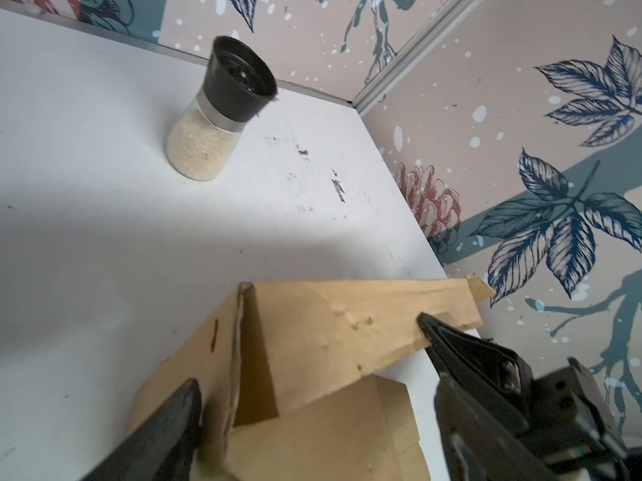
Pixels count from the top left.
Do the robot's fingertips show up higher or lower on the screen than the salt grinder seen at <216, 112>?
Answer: lower
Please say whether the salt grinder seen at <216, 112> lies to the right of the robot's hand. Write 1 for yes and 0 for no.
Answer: 0
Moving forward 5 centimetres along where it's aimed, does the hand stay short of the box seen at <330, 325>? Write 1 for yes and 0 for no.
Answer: 0
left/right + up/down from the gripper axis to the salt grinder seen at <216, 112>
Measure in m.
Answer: left by 0.088 metres, up by 0.070 metres
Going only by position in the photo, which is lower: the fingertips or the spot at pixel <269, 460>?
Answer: the spot at pixel <269, 460>
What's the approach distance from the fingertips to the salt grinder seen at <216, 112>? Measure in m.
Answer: 0.208 metres
